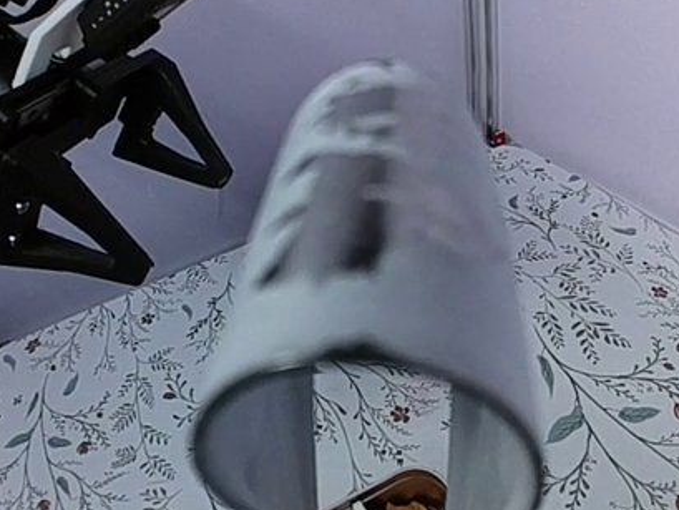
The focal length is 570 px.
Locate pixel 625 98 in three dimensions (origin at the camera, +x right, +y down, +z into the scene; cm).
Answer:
(28.8, -15.9, 50.8)

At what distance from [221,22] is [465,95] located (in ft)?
1.100

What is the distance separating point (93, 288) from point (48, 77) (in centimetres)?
39.3

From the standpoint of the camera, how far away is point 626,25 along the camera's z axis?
1.536 ft

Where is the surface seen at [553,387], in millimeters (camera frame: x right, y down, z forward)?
(151, 95, 374)

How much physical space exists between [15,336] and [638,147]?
701mm

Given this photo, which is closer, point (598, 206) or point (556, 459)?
point (556, 459)

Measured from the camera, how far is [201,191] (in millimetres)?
590

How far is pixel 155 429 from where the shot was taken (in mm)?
396

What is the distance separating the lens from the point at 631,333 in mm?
400

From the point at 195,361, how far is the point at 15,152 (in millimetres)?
279

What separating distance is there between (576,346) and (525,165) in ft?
0.940

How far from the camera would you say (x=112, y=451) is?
0.382m

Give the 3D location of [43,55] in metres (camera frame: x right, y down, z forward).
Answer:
(-0.130, -0.086, 0.214)

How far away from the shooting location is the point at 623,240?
491mm

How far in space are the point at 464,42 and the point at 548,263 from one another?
326 mm

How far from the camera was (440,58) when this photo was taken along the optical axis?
0.655 metres

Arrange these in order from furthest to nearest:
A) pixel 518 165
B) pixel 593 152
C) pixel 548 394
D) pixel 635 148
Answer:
pixel 518 165 → pixel 593 152 → pixel 635 148 → pixel 548 394

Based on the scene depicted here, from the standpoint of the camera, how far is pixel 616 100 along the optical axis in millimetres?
518

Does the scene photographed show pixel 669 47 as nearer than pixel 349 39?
Yes

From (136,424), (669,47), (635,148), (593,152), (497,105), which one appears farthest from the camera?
(497,105)

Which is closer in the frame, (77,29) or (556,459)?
(77,29)

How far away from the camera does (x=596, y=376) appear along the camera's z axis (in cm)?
37.4
